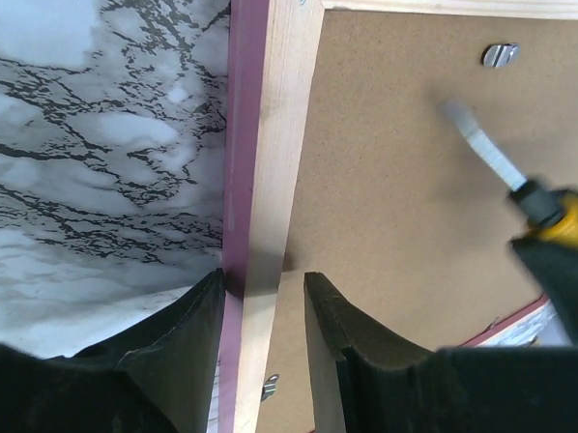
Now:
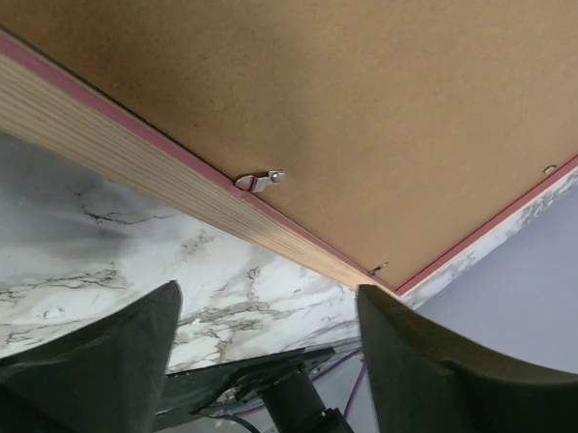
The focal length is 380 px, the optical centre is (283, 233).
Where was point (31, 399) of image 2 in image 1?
on the gripper
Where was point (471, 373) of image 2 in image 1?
on the gripper
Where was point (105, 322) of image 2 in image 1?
on the gripper
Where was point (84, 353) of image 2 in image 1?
on the gripper
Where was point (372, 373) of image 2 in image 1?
on the gripper
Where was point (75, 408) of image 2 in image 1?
on the gripper
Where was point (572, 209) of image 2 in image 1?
out of view
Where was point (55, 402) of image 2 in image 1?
on the gripper
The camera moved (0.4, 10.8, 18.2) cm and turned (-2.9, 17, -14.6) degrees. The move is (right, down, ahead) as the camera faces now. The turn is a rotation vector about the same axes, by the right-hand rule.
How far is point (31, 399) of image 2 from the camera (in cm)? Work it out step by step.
Same point in image 1: it moves with the camera, so can't triangulate
Depth ≈ 5.3 cm
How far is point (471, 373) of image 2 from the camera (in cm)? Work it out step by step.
Same point in image 1: it moves with the camera, so can't triangulate
Depth ≈ 5.1 cm
